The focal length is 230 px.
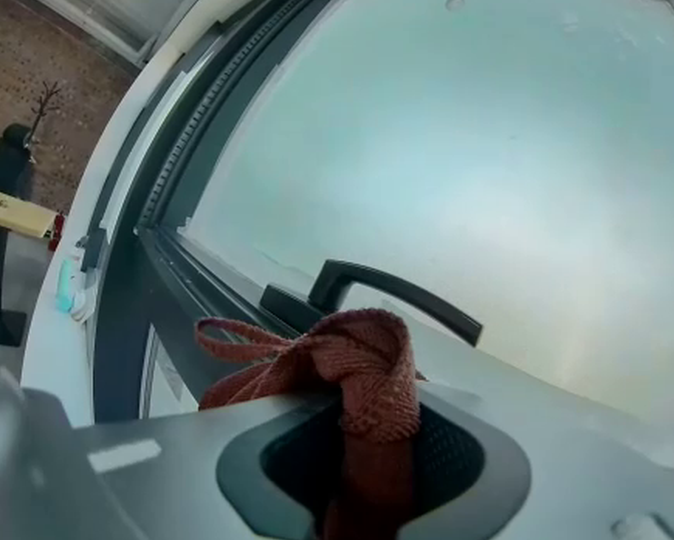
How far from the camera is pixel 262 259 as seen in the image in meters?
0.282

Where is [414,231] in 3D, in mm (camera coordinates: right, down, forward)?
(65, -32, 189)

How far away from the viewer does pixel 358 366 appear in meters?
0.077

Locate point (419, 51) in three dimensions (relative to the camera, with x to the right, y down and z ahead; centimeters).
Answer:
(9.9, -29.5, 23.3)

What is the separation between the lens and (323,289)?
0.181 m

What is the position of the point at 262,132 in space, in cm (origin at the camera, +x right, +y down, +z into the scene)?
(-13.3, -23.2, 36.8)

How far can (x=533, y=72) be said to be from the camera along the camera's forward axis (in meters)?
0.148

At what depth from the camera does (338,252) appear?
224 mm

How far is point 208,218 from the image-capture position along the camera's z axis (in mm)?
391

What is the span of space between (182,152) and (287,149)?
0.757 ft

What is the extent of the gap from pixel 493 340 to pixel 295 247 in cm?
20.9

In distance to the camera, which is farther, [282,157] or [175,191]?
[175,191]

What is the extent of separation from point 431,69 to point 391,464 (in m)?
0.360

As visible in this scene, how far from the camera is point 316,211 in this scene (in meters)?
0.252

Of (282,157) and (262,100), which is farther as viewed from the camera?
(262,100)

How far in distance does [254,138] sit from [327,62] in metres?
0.184

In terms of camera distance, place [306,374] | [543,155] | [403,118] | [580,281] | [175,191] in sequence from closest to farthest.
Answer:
[306,374] < [580,281] < [543,155] < [403,118] < [175,191]

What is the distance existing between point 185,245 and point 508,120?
42.9cm

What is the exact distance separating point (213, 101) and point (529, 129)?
0.509 metres

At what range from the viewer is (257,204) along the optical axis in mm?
316

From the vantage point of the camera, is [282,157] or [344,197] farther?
[282,157]

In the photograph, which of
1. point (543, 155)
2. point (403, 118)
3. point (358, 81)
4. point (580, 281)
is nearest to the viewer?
point (580, 281)

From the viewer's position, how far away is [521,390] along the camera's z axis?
0.121 m
